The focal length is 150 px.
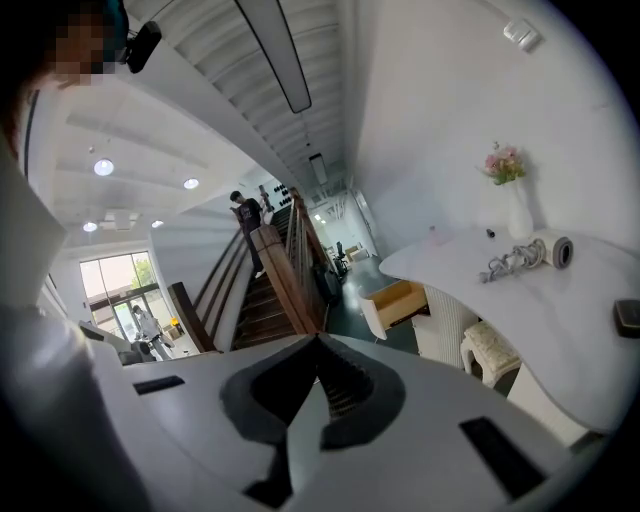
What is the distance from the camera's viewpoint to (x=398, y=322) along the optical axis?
0.629m

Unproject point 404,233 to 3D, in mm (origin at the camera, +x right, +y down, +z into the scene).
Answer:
(1070, -313, 1725)

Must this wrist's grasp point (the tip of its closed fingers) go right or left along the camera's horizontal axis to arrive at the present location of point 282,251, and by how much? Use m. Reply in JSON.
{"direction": "left", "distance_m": 0.249}

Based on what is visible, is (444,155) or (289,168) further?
(289,168)

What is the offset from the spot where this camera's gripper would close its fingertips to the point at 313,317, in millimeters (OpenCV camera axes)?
(-32, 403, 1018)

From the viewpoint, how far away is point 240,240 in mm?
2967

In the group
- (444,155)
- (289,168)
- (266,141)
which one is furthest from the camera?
(289,168)

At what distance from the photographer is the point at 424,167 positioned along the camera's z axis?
837 millimetres

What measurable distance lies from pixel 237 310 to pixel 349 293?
6.329 feet

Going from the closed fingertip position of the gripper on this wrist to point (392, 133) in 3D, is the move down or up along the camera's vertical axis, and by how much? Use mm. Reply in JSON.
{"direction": "up", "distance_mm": 1070}

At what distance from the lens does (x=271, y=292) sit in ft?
7.370

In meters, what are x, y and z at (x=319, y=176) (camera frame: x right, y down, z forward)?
(0.018, -1.578, 2.697)

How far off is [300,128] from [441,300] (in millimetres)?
2377

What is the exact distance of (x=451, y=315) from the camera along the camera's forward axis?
1.654 feet

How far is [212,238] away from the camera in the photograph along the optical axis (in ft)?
7.345

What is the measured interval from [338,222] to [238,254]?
12.111 ft

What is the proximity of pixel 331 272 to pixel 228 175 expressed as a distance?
4.834 m

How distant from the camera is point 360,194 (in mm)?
3006

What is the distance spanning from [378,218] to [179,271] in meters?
3.110

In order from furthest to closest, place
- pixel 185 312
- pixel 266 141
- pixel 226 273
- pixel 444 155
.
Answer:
pixel 226 273 → pixel 266 141 → pixel 185 312 → pixel 444 155

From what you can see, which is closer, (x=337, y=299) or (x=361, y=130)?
(x=361, y=130)

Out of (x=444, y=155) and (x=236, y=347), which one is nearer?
(x=444, y=155)

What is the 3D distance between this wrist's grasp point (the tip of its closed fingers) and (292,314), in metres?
1.042

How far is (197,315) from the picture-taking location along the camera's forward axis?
1.433 metres

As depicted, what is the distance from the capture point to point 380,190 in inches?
73.44

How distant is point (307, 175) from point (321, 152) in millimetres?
736

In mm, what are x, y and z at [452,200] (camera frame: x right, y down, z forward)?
(831, -361, 724)
